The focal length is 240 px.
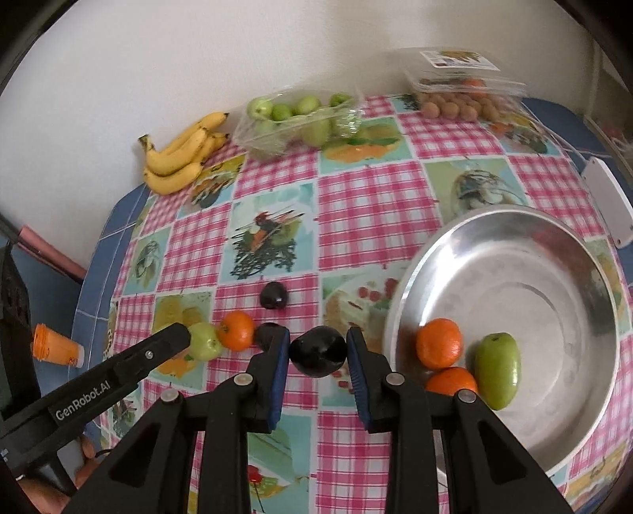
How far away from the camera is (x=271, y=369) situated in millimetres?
83

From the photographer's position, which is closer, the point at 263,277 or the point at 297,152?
the point at 263,277

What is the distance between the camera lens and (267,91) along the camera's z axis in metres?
0.331

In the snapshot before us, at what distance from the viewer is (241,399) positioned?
0.067 m

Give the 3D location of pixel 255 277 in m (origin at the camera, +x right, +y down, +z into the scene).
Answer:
(-0.062, 0.006, 0.245)

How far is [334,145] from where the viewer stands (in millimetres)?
293

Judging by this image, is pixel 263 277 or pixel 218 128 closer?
pixel 263 277

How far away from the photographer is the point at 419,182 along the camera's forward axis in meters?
0.227

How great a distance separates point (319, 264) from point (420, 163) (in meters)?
0.162

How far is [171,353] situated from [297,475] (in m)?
0.142

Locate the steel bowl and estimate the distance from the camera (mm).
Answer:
(514,253), 163 mm

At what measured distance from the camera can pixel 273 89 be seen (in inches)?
12.94

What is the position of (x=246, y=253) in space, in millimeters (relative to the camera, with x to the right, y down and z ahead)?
(-77, -20, 263)

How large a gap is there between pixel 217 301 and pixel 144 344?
0.140 metres

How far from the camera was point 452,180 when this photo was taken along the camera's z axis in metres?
0.214

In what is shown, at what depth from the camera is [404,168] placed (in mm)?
239

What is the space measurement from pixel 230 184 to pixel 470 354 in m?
0.357

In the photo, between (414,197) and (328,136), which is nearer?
(414,197)

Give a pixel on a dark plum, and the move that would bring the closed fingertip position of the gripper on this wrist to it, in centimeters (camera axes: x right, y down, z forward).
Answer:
(319, 352), offset (0.0, 0.0, -2.5)
